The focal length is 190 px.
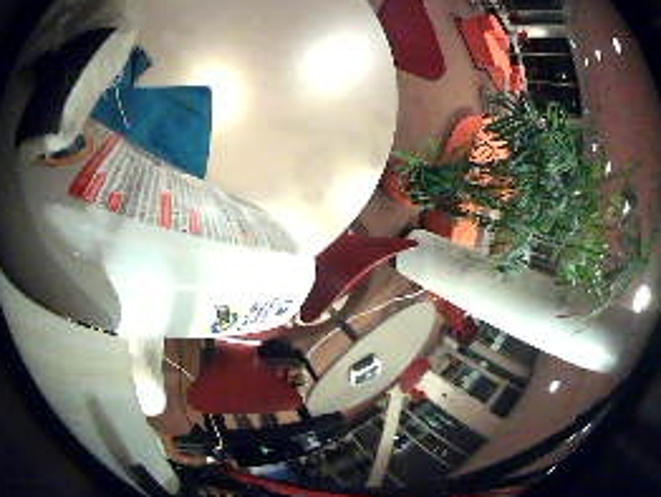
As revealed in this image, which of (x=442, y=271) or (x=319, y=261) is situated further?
(x=442, y=271)

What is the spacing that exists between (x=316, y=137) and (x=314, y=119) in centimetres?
4.0

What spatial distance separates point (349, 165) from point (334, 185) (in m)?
0.064

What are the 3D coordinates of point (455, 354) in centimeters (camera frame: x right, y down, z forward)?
(349.7, 327.0, 464.5)

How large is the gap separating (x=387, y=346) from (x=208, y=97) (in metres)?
1.226

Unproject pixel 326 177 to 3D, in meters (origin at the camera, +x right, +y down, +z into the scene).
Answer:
(-0.009, -0.161, 0.416)

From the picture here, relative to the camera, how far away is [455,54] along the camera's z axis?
1560mm

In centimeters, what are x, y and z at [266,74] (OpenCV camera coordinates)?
(-13.3, -33.2, 25.9)

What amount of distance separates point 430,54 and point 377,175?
2.057 feet

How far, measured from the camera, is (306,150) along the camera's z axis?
36.7 cm

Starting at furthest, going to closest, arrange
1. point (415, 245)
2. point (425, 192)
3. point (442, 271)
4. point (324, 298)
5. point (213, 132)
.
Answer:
point (442, 271), point (425, 192), point (415, 245), point (324, 298), point (213, 132)

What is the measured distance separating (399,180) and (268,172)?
1242 millimetres

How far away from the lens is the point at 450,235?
75.48 inches

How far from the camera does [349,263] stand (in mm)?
674

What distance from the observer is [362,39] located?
293 millimetres

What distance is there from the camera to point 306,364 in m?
1.475

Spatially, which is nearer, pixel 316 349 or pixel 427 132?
pixel 427 132

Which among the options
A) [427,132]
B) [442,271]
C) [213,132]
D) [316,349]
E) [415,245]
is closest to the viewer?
[213,132]

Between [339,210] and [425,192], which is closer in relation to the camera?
[339,210]

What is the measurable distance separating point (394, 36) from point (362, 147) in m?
0.615

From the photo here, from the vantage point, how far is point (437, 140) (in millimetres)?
1878

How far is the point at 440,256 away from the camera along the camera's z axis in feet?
5.027

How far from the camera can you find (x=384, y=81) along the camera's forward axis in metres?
0.377
